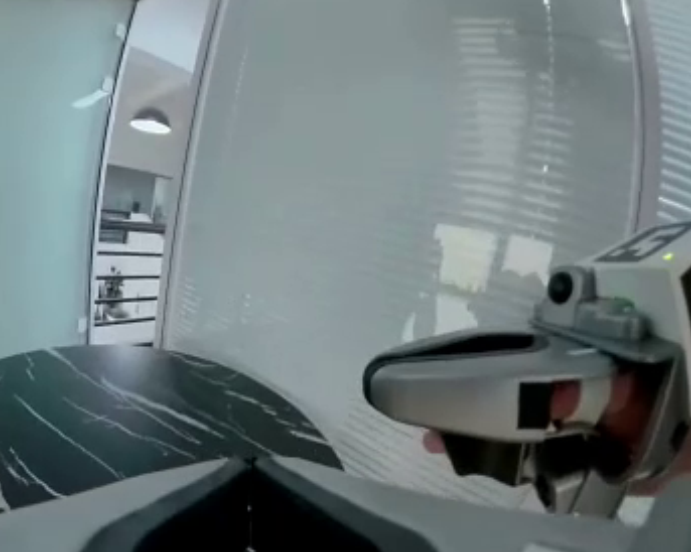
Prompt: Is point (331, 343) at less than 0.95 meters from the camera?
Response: Yes

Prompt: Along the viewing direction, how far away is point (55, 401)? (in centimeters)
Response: 35.2 centimeters

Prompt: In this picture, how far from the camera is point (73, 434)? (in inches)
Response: 12.3 inches

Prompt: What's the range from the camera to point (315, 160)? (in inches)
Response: 26.7 inches

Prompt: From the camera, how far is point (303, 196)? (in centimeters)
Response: 69.0 centimeters

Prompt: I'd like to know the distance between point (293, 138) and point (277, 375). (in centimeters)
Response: 58.2 centimeters

